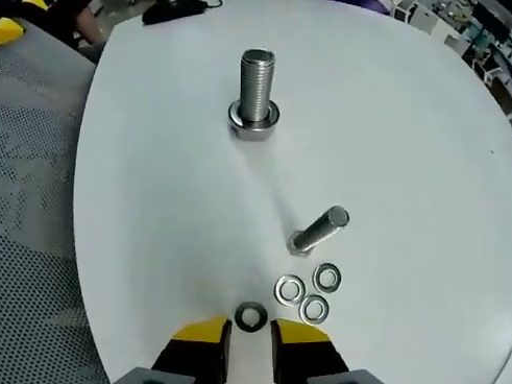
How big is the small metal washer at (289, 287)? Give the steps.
Physical size ≈ 2.0 cm
Edge pixels: (289, 274), (289, 306)
Size in the image = 306 − 274 = 32 px
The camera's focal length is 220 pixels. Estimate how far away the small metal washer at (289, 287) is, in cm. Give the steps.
Depth = focal length × physical size / size in the image = 220 × 2.0 / 32 = 13.8 cm
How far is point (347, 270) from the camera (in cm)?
13.3
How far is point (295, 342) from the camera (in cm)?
8.3
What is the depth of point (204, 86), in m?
0.18
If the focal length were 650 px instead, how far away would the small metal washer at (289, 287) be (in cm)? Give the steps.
Depth = focal length × physical size / size in the image = 650 × 2.0 / 32 = 40.6 cm
